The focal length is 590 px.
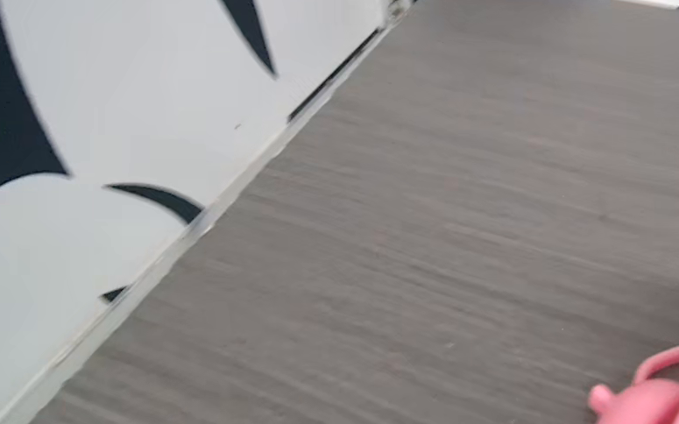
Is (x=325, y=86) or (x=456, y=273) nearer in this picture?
(x=456, y=273)

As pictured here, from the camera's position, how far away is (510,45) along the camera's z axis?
1.231 feet

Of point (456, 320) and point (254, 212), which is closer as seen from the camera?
point (456, 320)

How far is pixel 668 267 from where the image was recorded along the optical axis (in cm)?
22.3

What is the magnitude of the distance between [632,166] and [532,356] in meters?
0.123

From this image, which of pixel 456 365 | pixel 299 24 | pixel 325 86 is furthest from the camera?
pixel 325 86

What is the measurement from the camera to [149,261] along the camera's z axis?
35.6 cm

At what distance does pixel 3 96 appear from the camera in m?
0.283

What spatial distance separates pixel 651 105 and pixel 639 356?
0.166 metres

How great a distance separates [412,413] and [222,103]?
0.235 m

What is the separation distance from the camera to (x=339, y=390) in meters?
0.212

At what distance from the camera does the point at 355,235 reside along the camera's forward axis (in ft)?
0.898

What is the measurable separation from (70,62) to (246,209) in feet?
0.306

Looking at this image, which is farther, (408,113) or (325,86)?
(325,86)

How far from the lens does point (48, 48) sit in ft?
0.967

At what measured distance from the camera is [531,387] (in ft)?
0.640

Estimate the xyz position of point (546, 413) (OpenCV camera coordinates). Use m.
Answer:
(0.071, 0.064, 0.186)

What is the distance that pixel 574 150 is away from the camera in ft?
0.951

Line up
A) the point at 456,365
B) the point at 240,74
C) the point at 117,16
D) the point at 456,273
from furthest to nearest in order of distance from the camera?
the point at 240,74 → the point at 117,16 → the point at 456,273 → the point at 456,365

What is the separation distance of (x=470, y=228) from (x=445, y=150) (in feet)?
0.191

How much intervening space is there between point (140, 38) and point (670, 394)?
0.287 m

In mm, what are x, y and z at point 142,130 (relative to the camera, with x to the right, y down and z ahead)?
(-95, -36, 339)

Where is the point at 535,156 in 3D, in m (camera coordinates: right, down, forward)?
(0.101, -0.027, 0.292)
